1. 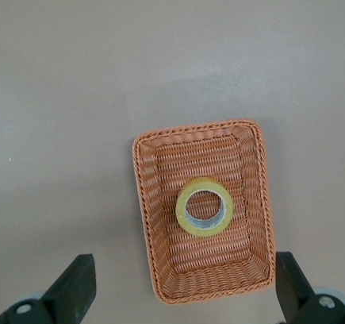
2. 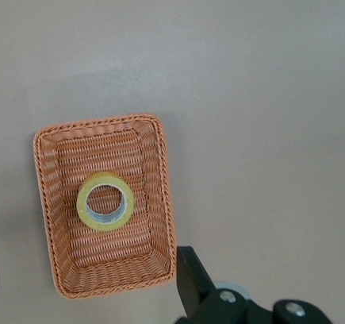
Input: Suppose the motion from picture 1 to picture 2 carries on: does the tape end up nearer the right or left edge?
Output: Left.
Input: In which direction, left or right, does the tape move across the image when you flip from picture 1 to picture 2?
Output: Left.
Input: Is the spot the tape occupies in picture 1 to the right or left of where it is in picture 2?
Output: Right.
